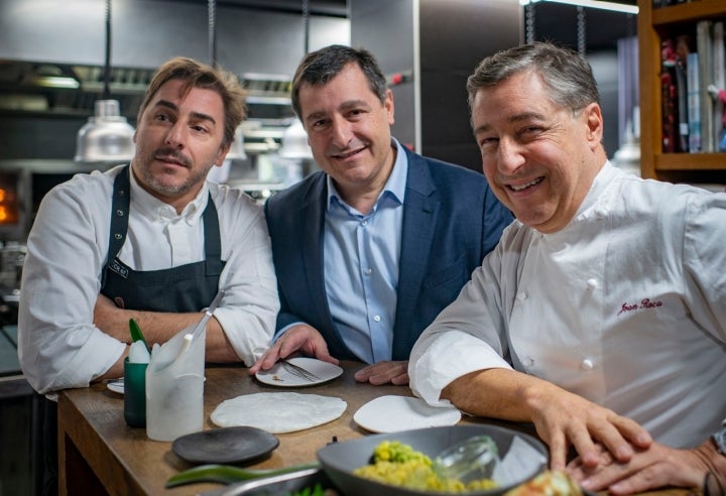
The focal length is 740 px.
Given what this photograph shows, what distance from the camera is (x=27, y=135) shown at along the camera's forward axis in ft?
20.5

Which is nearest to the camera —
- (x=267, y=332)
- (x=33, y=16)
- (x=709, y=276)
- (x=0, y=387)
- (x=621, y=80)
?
(x=709, y=276)

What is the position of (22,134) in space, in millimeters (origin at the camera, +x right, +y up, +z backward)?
(-2862, 954, -6242)

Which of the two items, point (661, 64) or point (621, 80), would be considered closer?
point (661, 64)

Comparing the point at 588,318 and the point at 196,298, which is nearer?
the point at 588,318

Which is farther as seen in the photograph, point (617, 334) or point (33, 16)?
point (33, 16)

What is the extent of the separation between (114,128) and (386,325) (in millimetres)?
2171

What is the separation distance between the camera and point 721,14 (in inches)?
92.7

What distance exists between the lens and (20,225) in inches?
249

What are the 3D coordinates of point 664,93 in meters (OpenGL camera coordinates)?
(1.04, 0.53, -2.54)

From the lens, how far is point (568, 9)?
23.2ft

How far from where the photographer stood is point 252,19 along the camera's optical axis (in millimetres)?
6504

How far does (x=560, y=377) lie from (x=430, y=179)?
3.15 ft

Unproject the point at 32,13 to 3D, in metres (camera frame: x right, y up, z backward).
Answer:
(-2.48, 1.76, -5.57)

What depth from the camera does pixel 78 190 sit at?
7.04 ft

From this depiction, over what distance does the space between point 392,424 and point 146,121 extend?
136cm

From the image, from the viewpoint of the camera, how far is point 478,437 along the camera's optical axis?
115 cm

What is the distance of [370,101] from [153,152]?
2.32ft

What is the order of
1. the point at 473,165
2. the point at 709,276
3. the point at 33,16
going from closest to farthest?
1. the point at 709,276
2. the point at 473,165
3. the point at 33,16

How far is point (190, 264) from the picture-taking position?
2248 millimetres

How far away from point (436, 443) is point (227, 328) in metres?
1.05

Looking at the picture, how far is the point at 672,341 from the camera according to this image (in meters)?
1.51

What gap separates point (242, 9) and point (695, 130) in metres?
4.85
